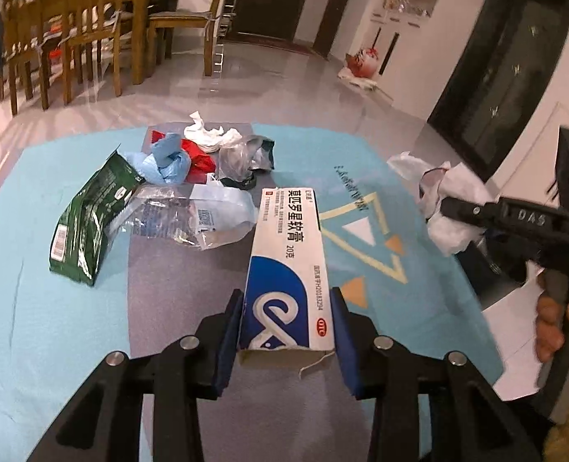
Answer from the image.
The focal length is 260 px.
### Is the distance from the camera to the red scrap at (198,156) greater than the distance to the green pouch at (89,218)? Return a boolean.
True

### which of the point at (246,160) and the blue wad at (167,164) does the camera see from farther away
The point at (246,160).

### camera to the surface at (440,370) distance pls
Roughly is fine. Write numbers in words.
Six centimetres.

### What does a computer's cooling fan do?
It moves air to carry heat away from the computer's parts.

### Length of the straight line joining the point at (246,160) and the green pouch at (89,218)? Roughly is fine. Write numbers in words.
Seventeen centimetres.

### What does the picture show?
A gripper's dark jaws are around a white and blue box with Chinese text, with crumpled wrappers and other litter on a blue and grey surface.

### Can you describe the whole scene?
A white and blue box sits between the dark jaws of a gripper, over a light blue and grey surface. Behind it are a green packet, clear plastic and crumpled pieces in blue, red and white. Wooden chair legs stand on a shiny floor in the background, and another dark gripper on the right is by a crumpled whitish piece.

